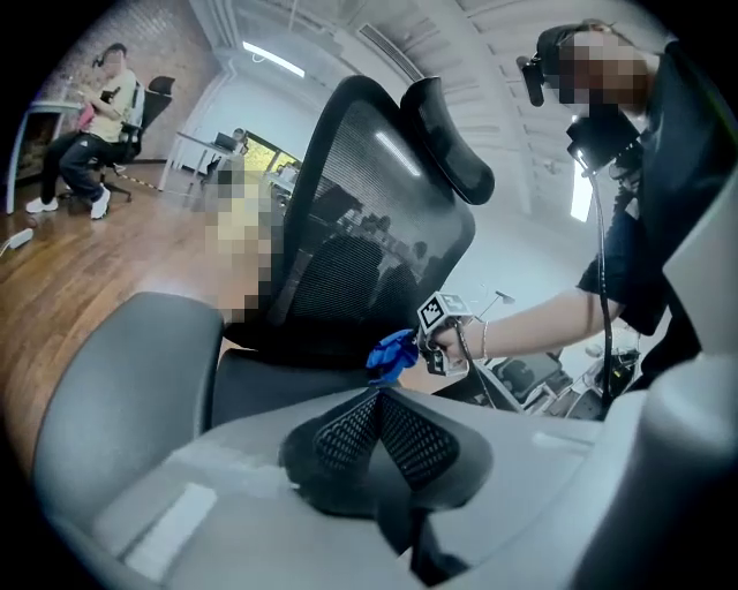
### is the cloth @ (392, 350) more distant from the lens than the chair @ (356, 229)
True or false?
True

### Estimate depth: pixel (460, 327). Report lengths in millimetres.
308 millimetres

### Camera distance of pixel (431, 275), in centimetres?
48.2 centimetres

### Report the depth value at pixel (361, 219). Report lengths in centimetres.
29.7 centimetres

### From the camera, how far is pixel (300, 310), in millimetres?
308 millimetres

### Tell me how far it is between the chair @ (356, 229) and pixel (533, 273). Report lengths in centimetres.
298.2 centimetres

